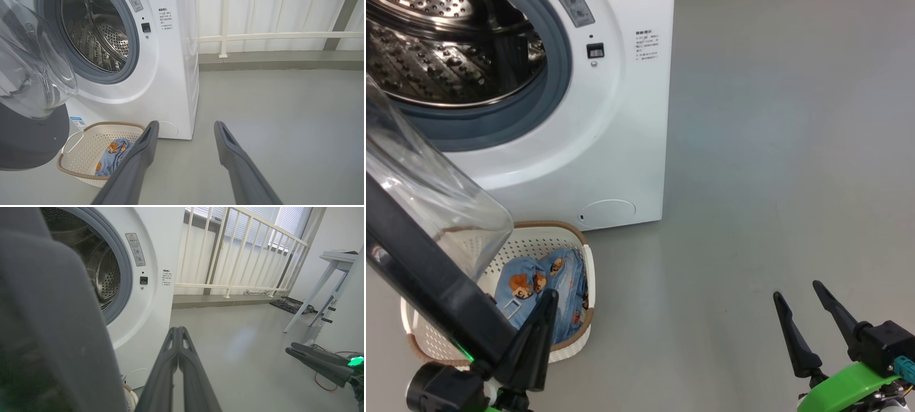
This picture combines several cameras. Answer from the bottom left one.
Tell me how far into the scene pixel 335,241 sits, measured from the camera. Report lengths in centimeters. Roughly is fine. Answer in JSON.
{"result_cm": 135}
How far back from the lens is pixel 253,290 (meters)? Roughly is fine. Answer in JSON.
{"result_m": 1.70}
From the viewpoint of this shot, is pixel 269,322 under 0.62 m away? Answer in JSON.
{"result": false}
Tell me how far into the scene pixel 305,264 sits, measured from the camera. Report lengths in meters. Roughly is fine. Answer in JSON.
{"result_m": 1.61}
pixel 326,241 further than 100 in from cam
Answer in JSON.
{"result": false}
